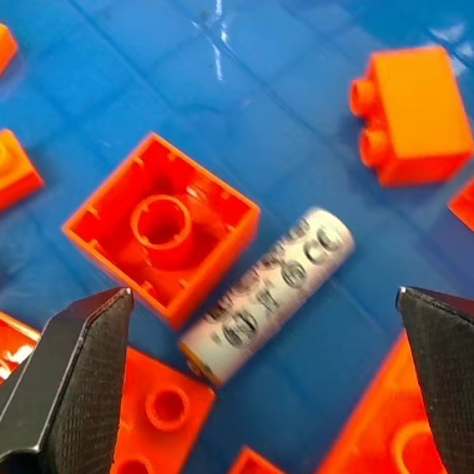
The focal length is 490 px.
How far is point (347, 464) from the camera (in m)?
0.11
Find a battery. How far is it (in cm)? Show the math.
Position in the image: (217, 346)
Edge pixels: (193, 370), (342, 222)
Apparent size = sqrt((342 - 193)^2 + (370 - 222)^2) = 210 px
Physical size ≈ 5.5 cm
Depth = focal length * physical size / apparent size = 490 * 5.5 / 210 = 12.8 cm
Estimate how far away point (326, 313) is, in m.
0.14
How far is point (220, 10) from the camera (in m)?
0.18
